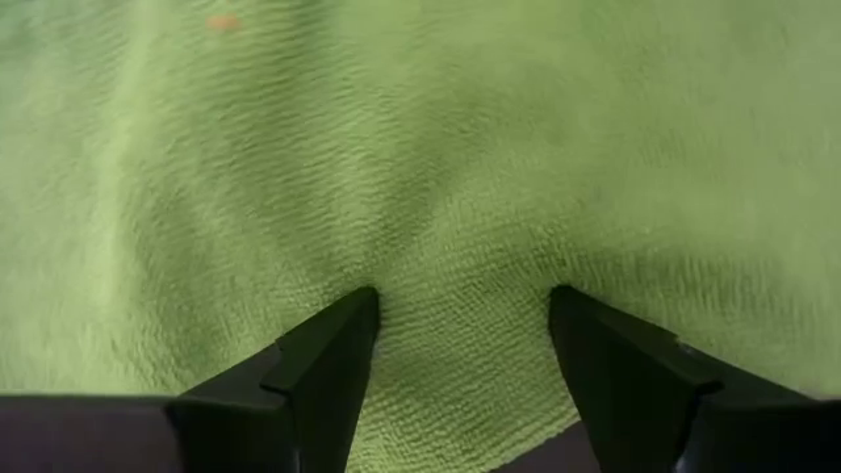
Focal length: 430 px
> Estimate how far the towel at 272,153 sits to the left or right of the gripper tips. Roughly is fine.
The left/right gap between the gripper fingers and the towel at 272,153 measures 5 centimetres left.
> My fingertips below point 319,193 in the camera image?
Yes.
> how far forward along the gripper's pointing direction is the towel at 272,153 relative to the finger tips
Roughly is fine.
Along the tool axis, the towel at 272,153 sits beyond the tool tip by 1 centimetre.
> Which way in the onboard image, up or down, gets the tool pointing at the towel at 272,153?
To aim directly at the towel at 272,153, the end effector must shift, in its own camera frame, up.
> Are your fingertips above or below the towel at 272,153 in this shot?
The fingertips appear below the towel at 272,153 in the shot.
